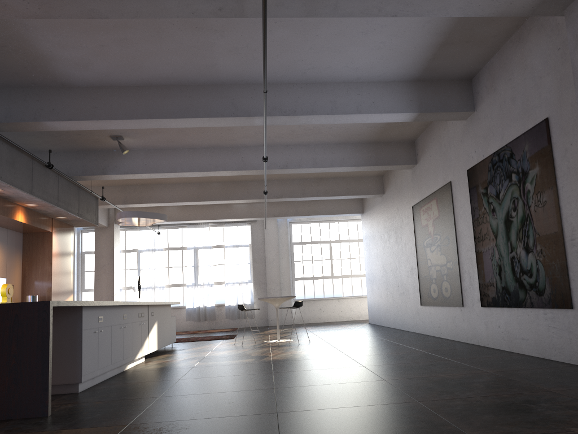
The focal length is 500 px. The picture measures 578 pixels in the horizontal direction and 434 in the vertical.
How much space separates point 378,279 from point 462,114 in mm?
7446

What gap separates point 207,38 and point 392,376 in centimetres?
438

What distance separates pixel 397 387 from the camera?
4.58 metres

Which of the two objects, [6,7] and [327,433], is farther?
[6,7]

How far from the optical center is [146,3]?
14.3 ft

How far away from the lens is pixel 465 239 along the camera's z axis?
26.3 feet

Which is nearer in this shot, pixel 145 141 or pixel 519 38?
pixel 519 38

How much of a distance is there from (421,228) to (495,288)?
3.25 metres

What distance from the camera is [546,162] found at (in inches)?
222

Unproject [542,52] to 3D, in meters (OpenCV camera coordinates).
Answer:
(2.62, -1.98, 5.65)

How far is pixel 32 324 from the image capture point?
4286mm

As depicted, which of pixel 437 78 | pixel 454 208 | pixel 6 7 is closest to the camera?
pixel 6 7

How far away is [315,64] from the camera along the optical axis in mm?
6748

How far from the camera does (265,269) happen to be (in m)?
18.2

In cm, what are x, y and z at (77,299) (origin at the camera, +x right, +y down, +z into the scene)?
(-814, 251, 1745)

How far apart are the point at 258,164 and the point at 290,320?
920cm

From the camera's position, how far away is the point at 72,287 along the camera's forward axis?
1063 cm

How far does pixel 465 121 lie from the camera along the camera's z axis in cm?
782

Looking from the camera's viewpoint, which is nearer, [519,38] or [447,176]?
[519,38]

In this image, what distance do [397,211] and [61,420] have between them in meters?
9.14

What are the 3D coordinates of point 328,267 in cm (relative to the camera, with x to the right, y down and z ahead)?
(67, 148, 1868)

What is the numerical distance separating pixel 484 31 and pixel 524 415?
15.3 ft

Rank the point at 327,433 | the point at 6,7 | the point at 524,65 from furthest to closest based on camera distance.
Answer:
the point at 524,65 > the point at 6,7 > the point at 327,433
